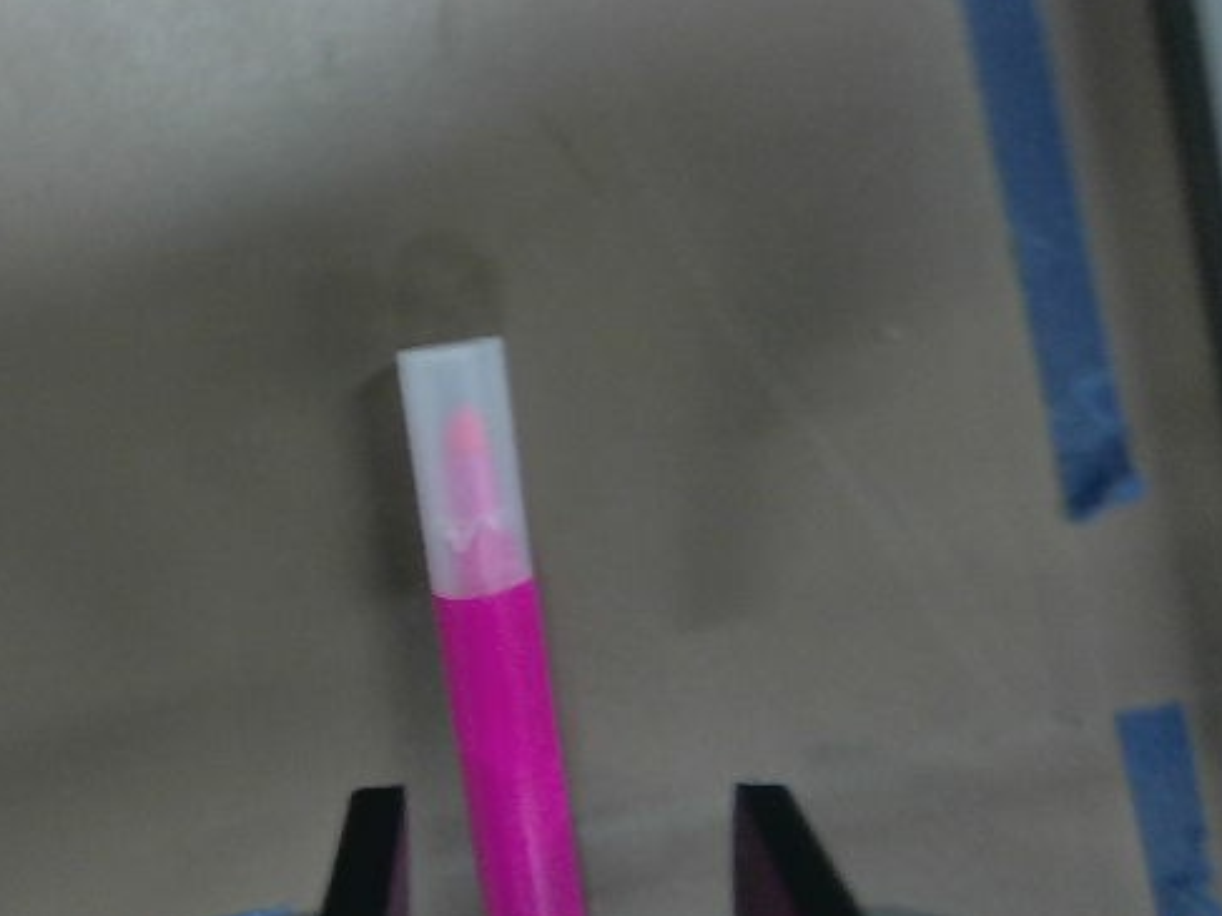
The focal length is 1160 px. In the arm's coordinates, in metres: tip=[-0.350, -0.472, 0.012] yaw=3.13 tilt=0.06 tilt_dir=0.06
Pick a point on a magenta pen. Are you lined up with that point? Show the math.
Magenta pen: pixel (457, 397)
Spot straight below the gripper: (567, 800)
Offset right in the image ≈ -0.015 m
Offset up in the image ≈ 0.062 m
Image right, in the arm's axes = (cos(yaw), sin(yaw)) = (cos(3.13), sin(3.13)) = (-1.000, 0.012)
Image up, in the arm's axes = (-sin(yaw), cos(yaw)) = (-0.012, -1.000)
Move = offset right · image right + offset up · image up = -0.015 · (-1.000, 0.012) + 0.062 · (-0.012, -1.000) = (0.014, -0.062) m
Goal = tip + move = (-0.350, -0.472) + (0.014, -0.062) = (-0.336, -0.534) m
Length of the move = √(0.014² + (-0.062)²) = 0.064 m
Lined up (within 0.02 m)? 0.064 ≥ 0.02, so no
